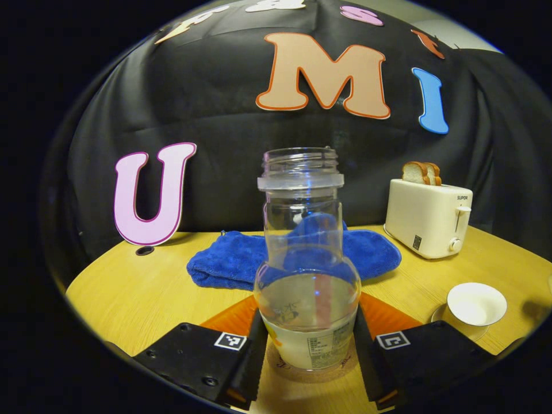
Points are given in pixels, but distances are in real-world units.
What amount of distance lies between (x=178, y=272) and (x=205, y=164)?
0.295m

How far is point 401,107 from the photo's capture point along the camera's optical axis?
36.6cm

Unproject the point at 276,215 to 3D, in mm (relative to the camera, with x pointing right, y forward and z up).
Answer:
(0, 81, -4)

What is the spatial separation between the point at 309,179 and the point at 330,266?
47 mm

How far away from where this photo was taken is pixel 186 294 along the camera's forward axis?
231 mm

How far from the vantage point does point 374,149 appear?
0.423m

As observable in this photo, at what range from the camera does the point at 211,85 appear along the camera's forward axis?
36.2 centimetres

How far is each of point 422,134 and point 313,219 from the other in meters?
0.572

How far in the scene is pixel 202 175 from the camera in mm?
447

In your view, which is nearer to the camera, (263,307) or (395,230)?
(263,307)

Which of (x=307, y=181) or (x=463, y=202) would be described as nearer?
(x=307, y=181)

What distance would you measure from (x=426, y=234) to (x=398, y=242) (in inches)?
4.64

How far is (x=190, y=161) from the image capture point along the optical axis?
43.5 centimetres

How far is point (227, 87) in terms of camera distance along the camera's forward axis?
1.199 feet

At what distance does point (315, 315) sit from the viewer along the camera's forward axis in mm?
73

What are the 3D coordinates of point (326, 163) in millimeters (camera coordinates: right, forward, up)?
(22, 77, 22)
